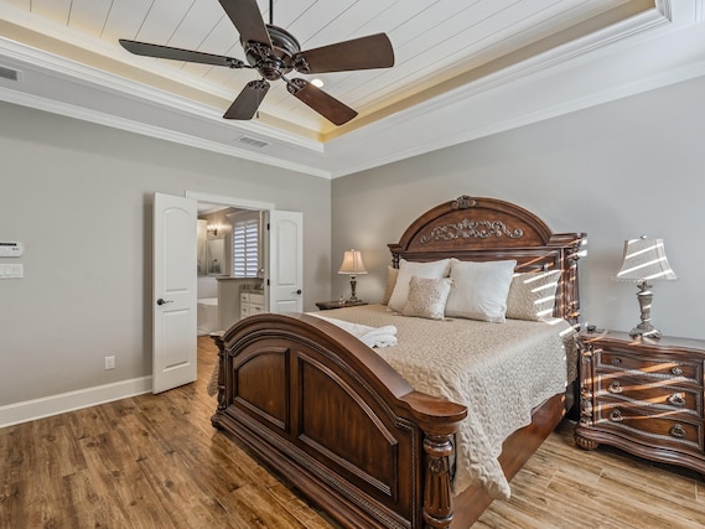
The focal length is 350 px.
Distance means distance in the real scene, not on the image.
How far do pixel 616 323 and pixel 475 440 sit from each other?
2.11 m

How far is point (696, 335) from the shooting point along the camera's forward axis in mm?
2336

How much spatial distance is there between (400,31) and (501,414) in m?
2.61

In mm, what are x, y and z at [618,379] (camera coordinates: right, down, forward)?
(1822, 786, 2271)

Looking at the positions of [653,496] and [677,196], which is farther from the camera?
[677,196]

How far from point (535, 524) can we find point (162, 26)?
386 centimetres

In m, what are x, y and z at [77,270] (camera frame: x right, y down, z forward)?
(-2.51, 0.06, 3.31)

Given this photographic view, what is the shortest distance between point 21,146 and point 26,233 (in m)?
0.73

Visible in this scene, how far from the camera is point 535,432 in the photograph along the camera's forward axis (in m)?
2.14

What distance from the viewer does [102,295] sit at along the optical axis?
343cm

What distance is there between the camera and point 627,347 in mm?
2206

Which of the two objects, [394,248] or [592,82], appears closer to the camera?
[592,82]

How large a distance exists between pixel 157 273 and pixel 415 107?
2997mm

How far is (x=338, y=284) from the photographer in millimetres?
5255

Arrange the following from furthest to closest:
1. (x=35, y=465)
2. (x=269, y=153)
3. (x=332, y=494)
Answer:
1. (x=269, y=153)
2. (x=35, y=465)
3. (x=332, y=494)

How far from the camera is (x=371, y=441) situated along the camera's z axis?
5.16ft

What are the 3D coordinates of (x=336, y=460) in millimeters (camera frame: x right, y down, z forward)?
(-75, 981, 1741)

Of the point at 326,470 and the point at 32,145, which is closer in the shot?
the point at 326,470

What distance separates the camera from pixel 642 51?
2.21m

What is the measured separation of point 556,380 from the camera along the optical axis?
230 cm

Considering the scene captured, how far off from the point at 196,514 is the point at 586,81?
12.5 ft

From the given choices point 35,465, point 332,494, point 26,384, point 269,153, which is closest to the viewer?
point 332,494

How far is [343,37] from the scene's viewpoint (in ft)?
8.61
